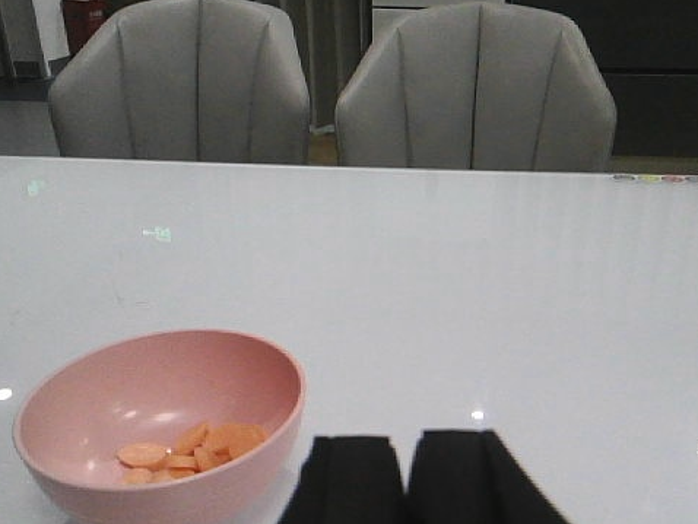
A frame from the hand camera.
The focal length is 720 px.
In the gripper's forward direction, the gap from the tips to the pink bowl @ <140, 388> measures 10.2 inches.
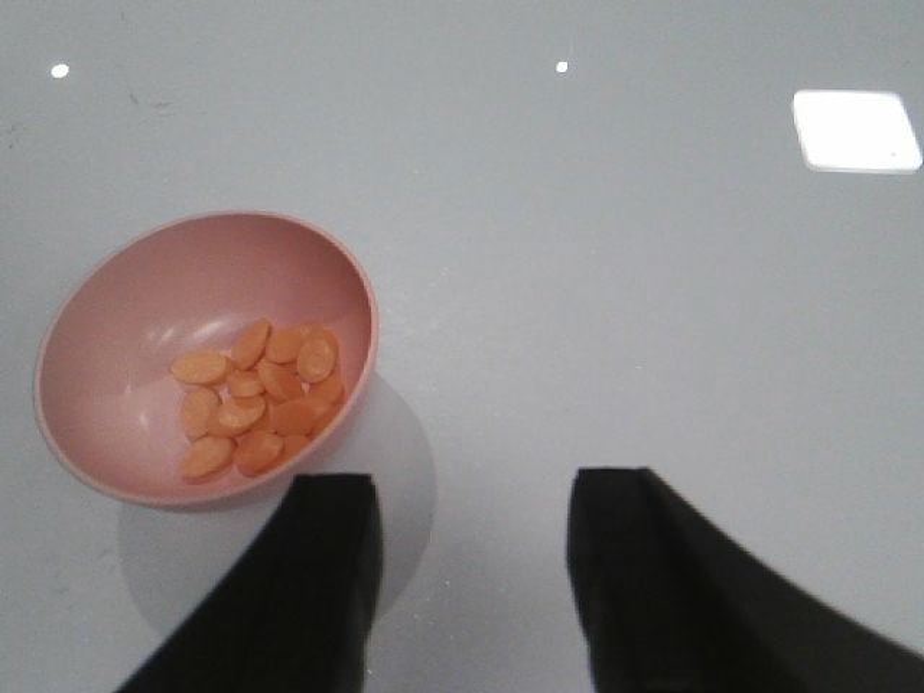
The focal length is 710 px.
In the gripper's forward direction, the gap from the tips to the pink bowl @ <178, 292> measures 8.5 inches.
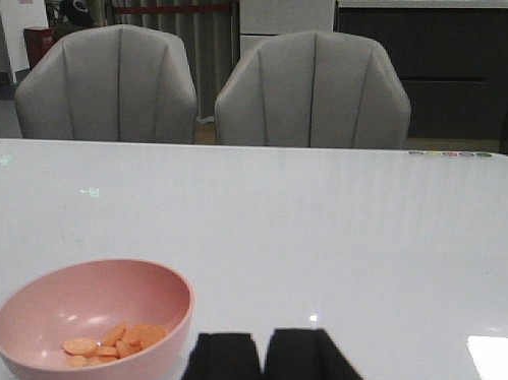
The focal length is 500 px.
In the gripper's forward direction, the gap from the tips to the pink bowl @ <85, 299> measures 10.3 inches.
